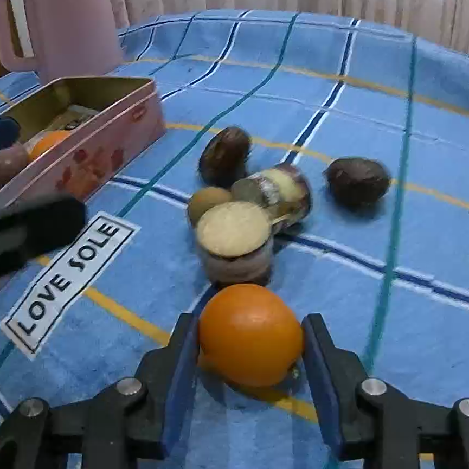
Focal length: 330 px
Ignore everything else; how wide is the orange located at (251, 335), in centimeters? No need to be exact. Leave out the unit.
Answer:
4
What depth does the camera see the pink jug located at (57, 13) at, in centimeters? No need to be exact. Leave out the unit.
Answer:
33
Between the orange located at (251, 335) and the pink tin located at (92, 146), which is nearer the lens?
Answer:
orange
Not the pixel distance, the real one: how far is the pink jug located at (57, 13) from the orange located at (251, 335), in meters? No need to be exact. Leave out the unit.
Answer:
0.48
